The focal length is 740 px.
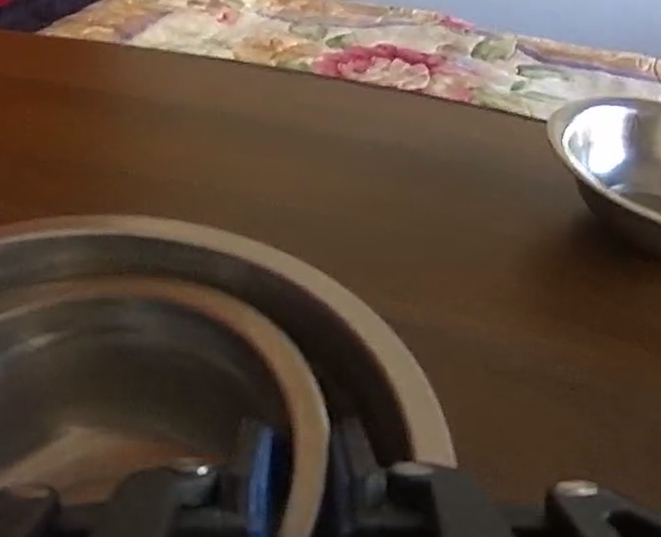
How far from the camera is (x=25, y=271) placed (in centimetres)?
18.1

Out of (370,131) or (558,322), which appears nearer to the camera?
(558,322)

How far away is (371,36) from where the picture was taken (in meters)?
1.312

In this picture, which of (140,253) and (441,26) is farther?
(441,26)

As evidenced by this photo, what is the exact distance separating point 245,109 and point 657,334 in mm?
254

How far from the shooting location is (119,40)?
1.165m

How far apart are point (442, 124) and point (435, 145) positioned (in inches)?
1.07

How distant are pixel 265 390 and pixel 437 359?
0.120 metres

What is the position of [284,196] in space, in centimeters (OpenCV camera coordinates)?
(-2.1, -3.3, 34.3)

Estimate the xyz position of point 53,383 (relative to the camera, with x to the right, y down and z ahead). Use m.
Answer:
(-0.071, 0.030, 0.181)

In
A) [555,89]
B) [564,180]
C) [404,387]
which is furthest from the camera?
[555,89]

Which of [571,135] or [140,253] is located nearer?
[140,253]

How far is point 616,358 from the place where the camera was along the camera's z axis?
0.267 m

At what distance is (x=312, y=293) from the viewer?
0.541 feet

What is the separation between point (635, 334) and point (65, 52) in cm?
40.9

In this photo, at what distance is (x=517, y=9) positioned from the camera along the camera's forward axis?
6.631ft

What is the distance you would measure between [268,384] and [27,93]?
355mm

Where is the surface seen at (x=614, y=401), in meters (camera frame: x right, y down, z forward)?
(0.101, 0.047, 0.249)

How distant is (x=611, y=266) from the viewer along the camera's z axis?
314 millimetres

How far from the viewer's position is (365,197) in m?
0.347

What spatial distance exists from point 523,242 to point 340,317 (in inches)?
7.33

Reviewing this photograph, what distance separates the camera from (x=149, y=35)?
120.5 centimetres

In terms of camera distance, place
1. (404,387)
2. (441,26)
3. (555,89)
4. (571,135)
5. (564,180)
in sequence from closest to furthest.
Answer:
(404,387) → (571,135) → (564,180) → (555,89) → (441,26)
